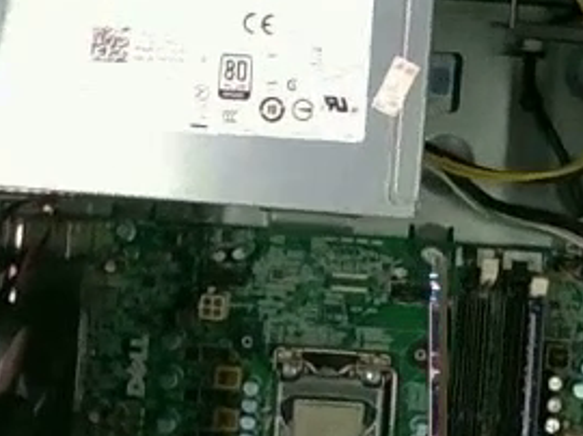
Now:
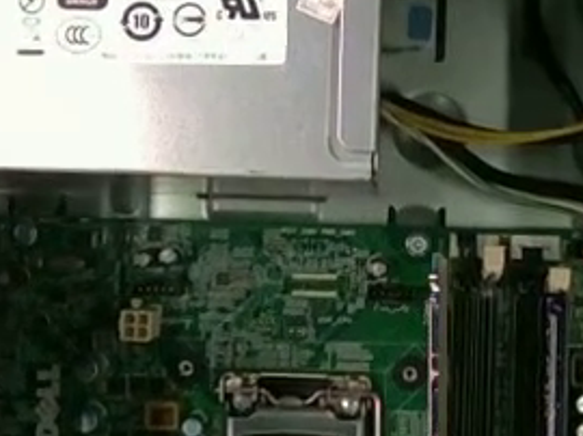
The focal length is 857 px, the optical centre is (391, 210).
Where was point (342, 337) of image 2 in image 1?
[369, 324]
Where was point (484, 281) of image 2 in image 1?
[482, 286]
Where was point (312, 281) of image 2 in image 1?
[347, 279]
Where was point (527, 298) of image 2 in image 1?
[514, 301]
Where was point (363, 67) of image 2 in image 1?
[413, 145]
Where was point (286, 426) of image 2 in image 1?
[323, 390]
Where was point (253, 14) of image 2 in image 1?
[344, 108]
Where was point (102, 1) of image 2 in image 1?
[246, 95]
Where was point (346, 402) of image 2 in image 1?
[370, 374]
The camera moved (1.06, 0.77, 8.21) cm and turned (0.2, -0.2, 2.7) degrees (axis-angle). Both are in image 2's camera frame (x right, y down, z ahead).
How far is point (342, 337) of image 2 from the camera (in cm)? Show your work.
Match in image 1: (369, 324)
Lens distortion: small
Without the rotation = (369, 324) rotated by (-0.2, 0.2, -2.7) degrees = (377, 328)
Shift in x = 377 - 342 = 35 px
Pixels from centre = 377 - 391 = -14 px
Depth = (focal length × move right - pixels from centre × move ahead) / shift = (857 × 1.06 - (-14) × 8.21) / 35 = (908.42 - (-114.94)) / 35 = 1023.36 / 35 = 29.2 cm
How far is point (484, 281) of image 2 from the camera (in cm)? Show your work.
Match in image 1: (482, 286)
Lens distortion: small
Without the rotation = (482, 286) rotated by (-0.2, 0.2, -2.7) degrees = (489, 285)
Shift in x = 489 - 484 = 5 px, too small to triangulate
Estimated depth ≈ 28.2 cm
